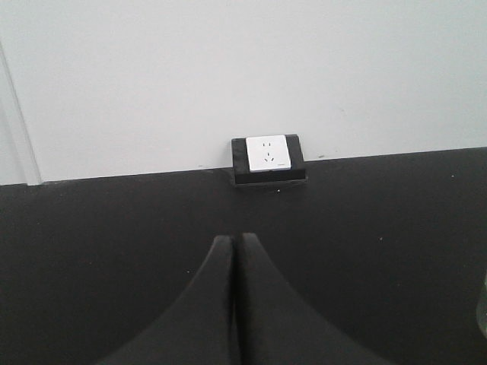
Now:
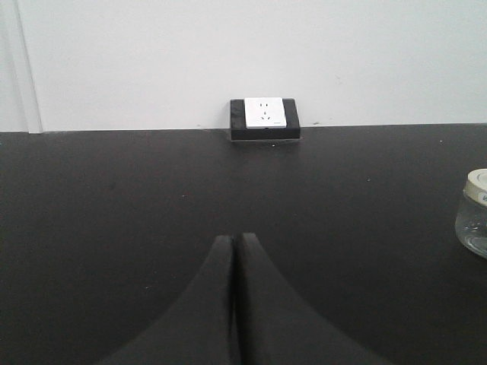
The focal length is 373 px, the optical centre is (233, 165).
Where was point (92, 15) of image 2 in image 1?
[84, 65]
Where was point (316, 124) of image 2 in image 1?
[321, 157]
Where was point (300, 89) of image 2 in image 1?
[304, 124]
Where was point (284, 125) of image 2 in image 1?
[288, 166]
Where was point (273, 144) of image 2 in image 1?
[278, 188]
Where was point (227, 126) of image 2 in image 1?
[230, 166]
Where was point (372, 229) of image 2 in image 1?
[388, 312]
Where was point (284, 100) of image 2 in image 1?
[288, 137]
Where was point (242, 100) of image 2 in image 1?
[244, 140]
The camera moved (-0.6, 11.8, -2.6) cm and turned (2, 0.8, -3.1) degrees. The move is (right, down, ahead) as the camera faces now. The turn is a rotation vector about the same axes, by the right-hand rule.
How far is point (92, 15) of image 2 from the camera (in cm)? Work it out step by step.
Same point in image 1: (84, 65)
Lens distortion: small
Corrected for the turn = (84, 65) rotated by (-2, -0.8, 3.1) degrees = (85, 70)
Disparity in y = 70 - 15 = 55 px
Pixels from centre = 70 - 165 = -95 px
Depth = (focal length · move down - pixels from centre · move ahead) / disparity = (373 · 11.8 - (-95) · (-2.6)) / 55 = (4401.4 - 247) / 55 = 4154.4 / 55 = 75.5 cm
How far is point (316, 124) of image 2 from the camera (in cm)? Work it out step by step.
Same point in image 1: (321, 157)
Lens distortion: small
Corrected for the turn = (321, 157) rotated by (-2, -0.8, 3.1) degrees = (315, 175)
Disparity in y = 175 - 124 = 51 px
Pixels from centre = 175 - 165 = 10 px
Depth = (focal length · move down - pixels from centre · move ahead) / disparity = (373 · 11.8 - 10 · (-2.6)) / 51 = (4401.4 - (-26)) / 51 = 4427.4 / 51 = 86.8 cm
